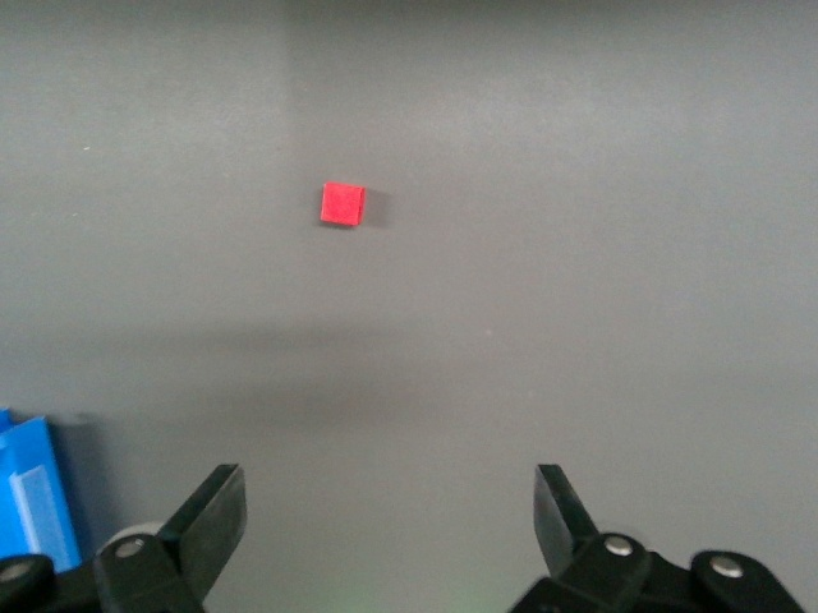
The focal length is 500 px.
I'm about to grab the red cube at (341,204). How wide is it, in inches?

The true width of the red cube at (341,204) is 1.6 inches.

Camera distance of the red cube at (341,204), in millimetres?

The red cube at (341,204) is at a depth of 475 millimetres.

